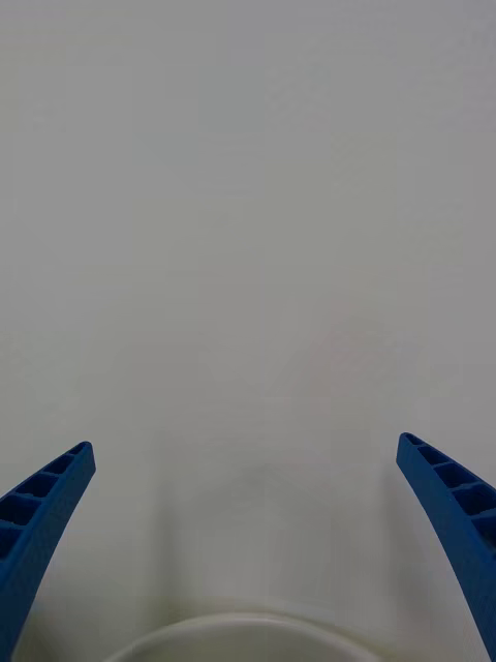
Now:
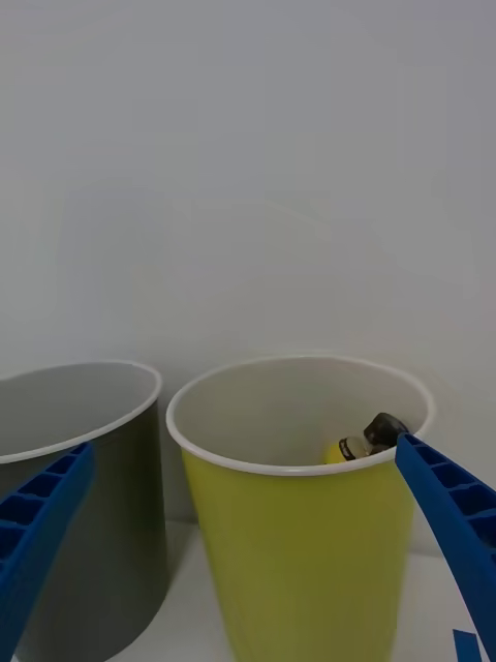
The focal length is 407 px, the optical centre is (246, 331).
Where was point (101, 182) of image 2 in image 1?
out of view
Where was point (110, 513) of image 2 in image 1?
out of view
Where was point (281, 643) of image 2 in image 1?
out of view
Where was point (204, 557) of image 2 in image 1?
out of view
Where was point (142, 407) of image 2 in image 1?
out of view
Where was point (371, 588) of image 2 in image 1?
out of view
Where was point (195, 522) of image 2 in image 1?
out of view
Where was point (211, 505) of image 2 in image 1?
out of view
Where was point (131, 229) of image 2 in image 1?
out of view
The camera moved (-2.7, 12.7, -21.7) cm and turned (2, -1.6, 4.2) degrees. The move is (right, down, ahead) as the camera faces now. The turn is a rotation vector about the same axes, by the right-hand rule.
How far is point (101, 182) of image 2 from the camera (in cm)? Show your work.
Same point in image 1: out of view, so can't triangulate
Depth ~ 43.2 cm
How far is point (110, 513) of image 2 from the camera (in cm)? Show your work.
Same point in image 1: out of view, so can't triangulate
Depth ~ 32.7 cm
